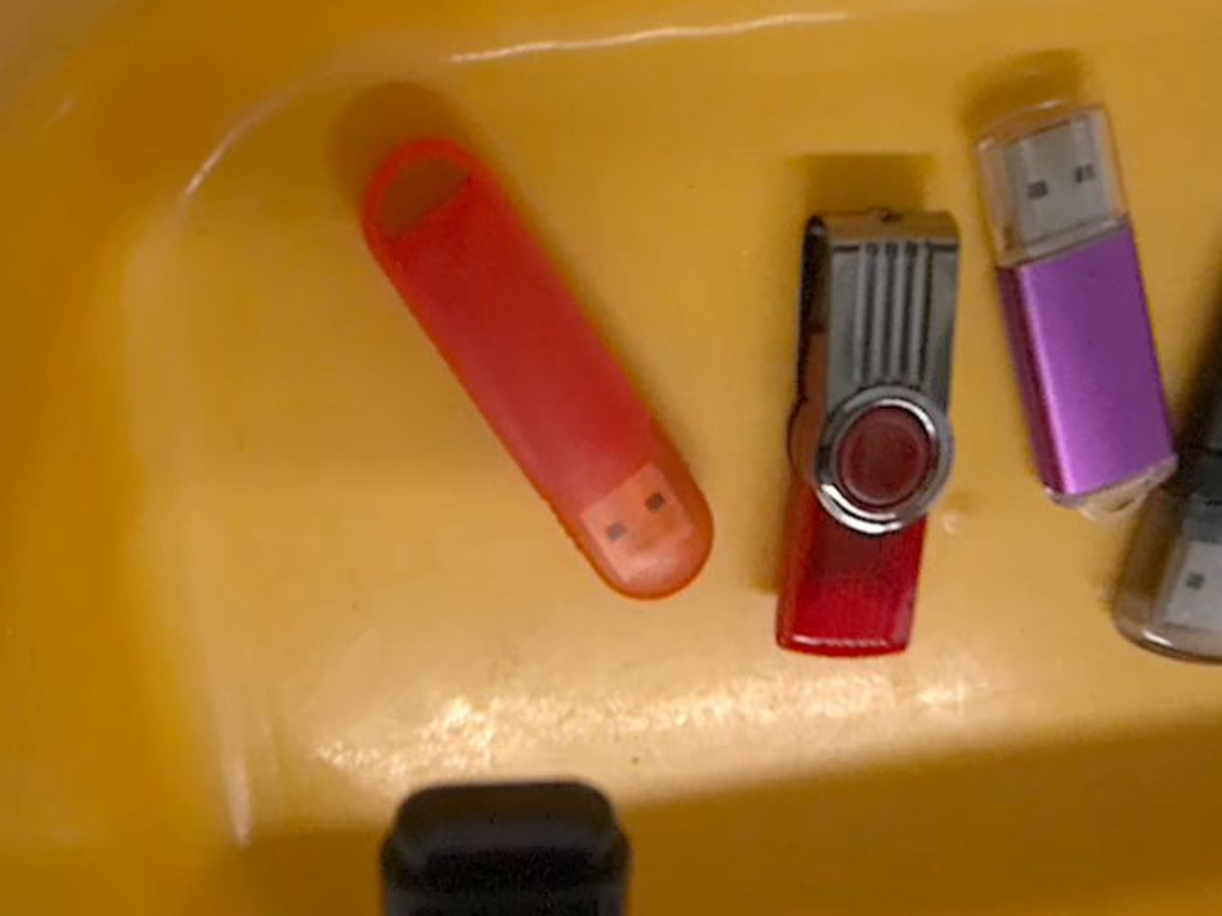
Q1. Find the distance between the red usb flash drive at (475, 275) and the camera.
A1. I'd say 149mm.

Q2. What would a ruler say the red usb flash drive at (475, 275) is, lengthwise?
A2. Maybe 64mm.

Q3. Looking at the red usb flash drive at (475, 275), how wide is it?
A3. 17mm wide.

